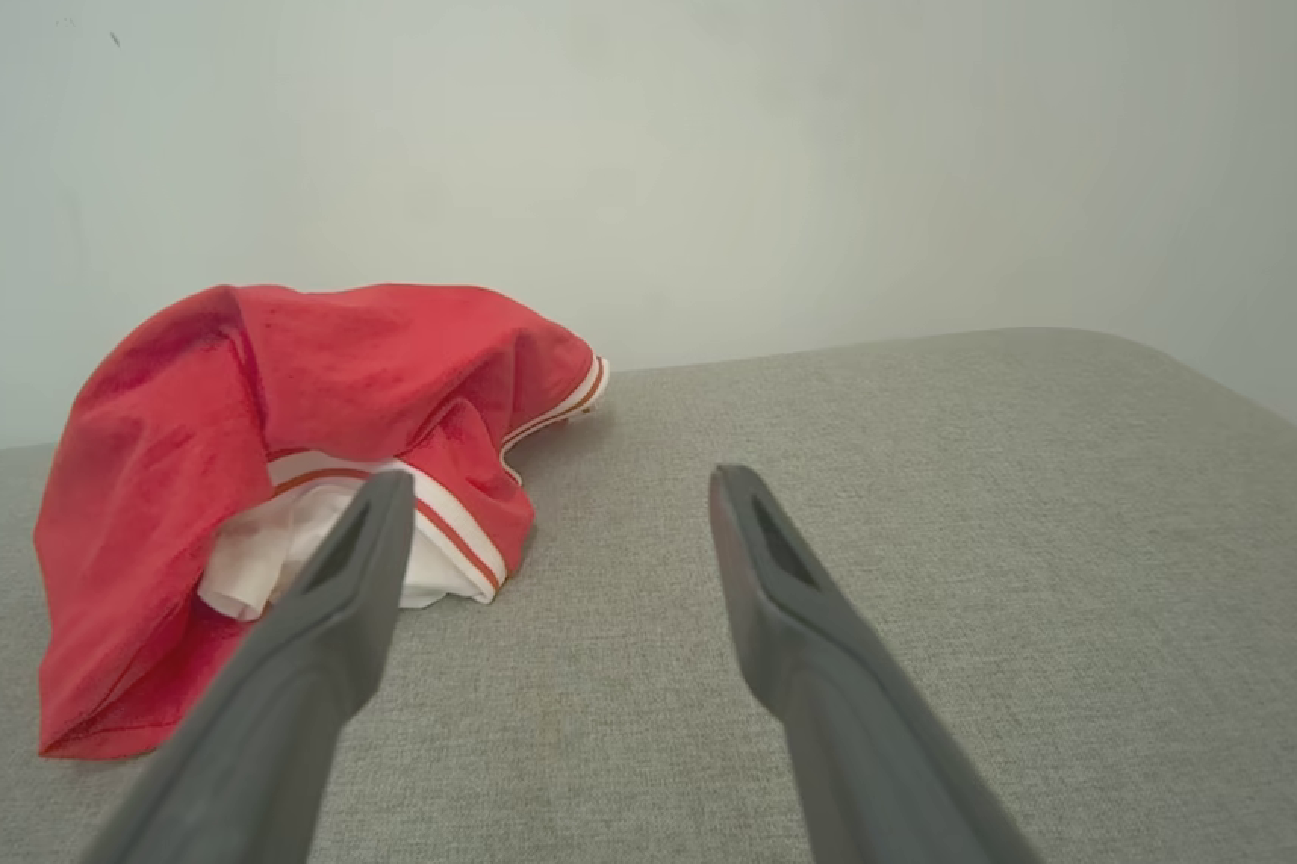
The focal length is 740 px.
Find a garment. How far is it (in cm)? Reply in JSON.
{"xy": [223, 445], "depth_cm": 24.3}
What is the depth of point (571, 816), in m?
0.20
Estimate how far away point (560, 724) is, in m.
0.23
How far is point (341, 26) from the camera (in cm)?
52.6
